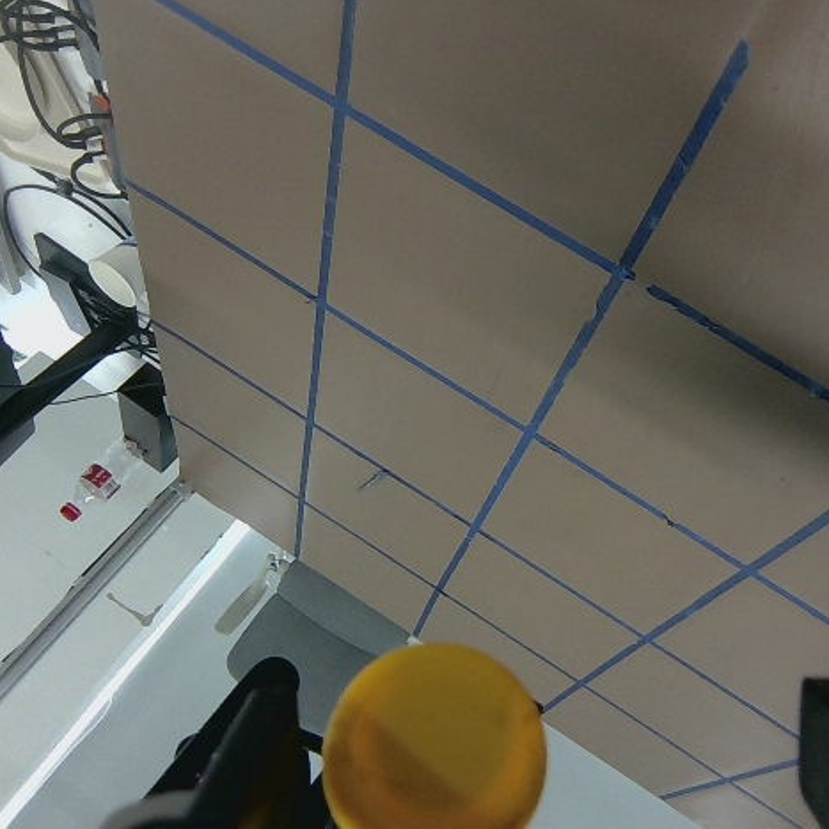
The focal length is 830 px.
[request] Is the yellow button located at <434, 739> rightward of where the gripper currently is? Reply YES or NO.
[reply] NO.
